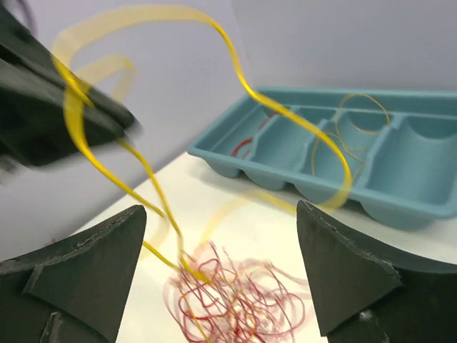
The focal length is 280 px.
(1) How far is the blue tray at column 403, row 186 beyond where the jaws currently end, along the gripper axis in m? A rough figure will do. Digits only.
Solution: 0.21
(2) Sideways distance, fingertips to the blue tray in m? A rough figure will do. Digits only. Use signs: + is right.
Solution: +0.31
